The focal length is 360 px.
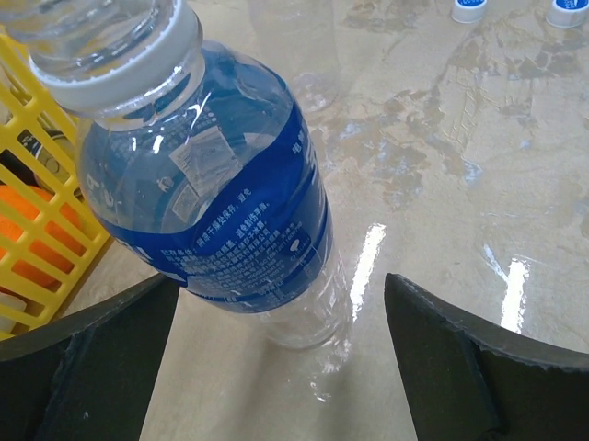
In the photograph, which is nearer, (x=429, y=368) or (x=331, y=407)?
(x=429, y=368)

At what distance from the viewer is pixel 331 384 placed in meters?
0.205

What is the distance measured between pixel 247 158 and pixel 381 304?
0.168 m

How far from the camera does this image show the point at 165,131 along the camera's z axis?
7.6 cm

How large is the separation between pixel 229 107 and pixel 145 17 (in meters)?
0.023

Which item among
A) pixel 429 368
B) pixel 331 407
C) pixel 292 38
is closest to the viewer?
pixel 429 368

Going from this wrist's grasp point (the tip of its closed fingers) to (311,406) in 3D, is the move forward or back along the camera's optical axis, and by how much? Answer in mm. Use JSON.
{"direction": "forward", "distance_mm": 53}

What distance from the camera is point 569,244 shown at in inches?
8.73

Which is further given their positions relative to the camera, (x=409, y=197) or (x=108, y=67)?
(x=409, y=197)

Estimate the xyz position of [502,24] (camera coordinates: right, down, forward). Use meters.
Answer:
(0.193, -0.191, 0.339)

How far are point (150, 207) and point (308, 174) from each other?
4.2cm

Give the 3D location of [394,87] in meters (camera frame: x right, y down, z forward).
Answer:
(0.084, -0.122, 0.320)

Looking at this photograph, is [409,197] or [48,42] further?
[409,197]

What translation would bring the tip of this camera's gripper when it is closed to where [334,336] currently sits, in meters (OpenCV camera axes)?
(0.029, 0.045, 0.071)

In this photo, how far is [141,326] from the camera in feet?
0.374

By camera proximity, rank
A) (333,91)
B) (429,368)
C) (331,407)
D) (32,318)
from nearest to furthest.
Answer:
(429,368), (331,407), (32,318), (333,91)

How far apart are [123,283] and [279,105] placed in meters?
0.230

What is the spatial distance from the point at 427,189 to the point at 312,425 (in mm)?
174

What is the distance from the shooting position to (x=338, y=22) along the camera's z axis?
0.389 metres

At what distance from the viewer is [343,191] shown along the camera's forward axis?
273 mm

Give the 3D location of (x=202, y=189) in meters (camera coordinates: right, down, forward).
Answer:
(-0.022, -0.008, 0.081)

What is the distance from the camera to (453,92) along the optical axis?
305 millimetres

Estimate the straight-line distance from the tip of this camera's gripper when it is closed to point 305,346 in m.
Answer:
0.087

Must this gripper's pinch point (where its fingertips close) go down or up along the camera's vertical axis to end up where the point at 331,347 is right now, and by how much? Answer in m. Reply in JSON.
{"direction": "down", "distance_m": 0.051}

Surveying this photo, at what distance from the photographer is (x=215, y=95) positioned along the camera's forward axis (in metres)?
0.079

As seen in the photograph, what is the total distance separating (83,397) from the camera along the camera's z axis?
83mm

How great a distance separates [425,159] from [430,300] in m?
0.188
